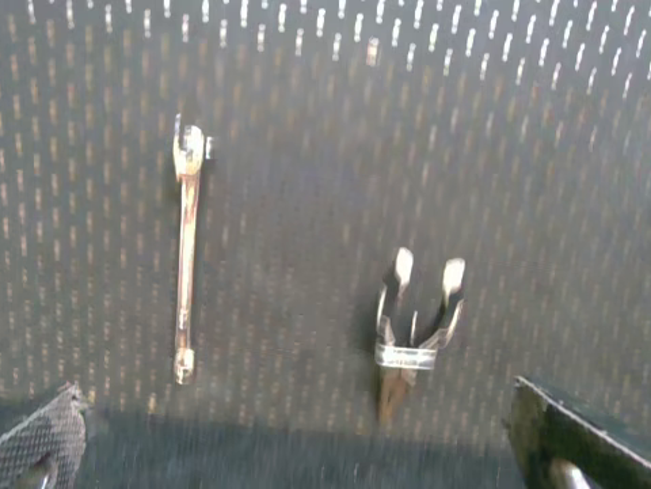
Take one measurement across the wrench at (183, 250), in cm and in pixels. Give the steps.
True span ≈ 20.3 cm
Edges: (175, 369), (193, 127)
Span in the image = √((193 − 175)² + (369 − 127)²) = 243 px
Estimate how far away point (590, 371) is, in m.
0.387
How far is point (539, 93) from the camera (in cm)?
31.7
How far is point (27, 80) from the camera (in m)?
0.308
